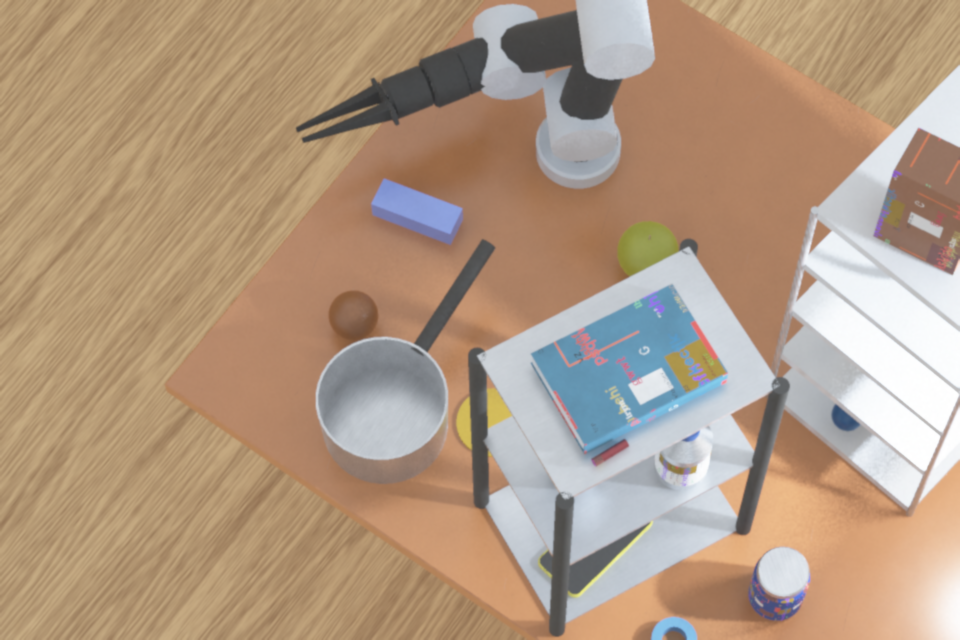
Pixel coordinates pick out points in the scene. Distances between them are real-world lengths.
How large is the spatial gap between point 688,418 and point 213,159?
1.67 meters

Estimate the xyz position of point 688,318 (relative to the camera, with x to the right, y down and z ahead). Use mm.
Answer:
(232, -2, 2698)

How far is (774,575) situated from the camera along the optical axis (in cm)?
299.6

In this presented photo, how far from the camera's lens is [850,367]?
3.06 meters

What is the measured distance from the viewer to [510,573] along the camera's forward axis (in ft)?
10.19

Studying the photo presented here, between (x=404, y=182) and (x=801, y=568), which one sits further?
(x=404, y=182)

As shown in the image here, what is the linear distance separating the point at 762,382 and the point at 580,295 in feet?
1.99

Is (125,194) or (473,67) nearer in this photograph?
(473,67)

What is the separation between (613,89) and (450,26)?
3.772ft

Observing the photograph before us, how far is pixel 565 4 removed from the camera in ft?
11.33

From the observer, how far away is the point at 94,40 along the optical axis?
13.933 ft

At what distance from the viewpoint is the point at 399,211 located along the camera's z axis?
129.26 inches

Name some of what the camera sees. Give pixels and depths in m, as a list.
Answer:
- bottle (685, 461): 2.810 m
- ball (353, 315): 3.187 m

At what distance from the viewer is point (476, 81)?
3240 mm

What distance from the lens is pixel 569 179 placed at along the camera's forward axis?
3.31m

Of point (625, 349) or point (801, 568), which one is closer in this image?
point (625, 349)

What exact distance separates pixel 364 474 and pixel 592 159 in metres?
0.53

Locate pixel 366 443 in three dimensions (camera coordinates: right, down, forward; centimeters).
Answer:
(-14.9, 16.2, 317.7)
